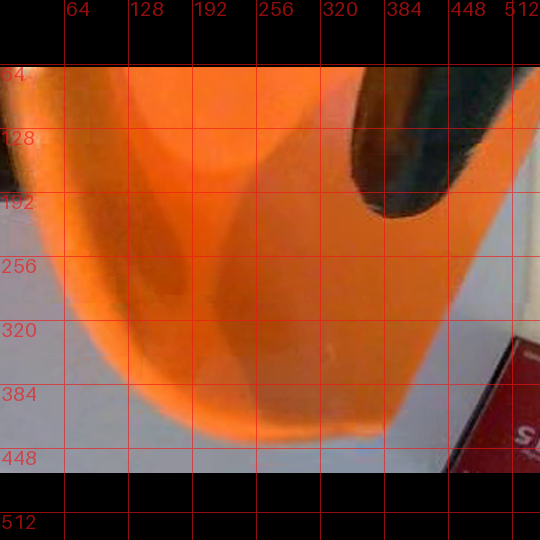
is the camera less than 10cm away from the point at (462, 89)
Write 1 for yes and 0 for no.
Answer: 1
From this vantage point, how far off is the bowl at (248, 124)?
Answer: About 16cm
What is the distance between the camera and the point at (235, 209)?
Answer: About 16cm
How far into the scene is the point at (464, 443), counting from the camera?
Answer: About 55cm
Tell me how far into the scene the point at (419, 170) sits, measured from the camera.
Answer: About 8cm
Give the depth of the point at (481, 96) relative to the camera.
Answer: About 7cm
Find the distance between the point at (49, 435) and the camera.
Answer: About 13cm
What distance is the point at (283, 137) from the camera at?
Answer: About 18cm
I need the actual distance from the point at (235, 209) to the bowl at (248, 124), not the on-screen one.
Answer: About 2cm
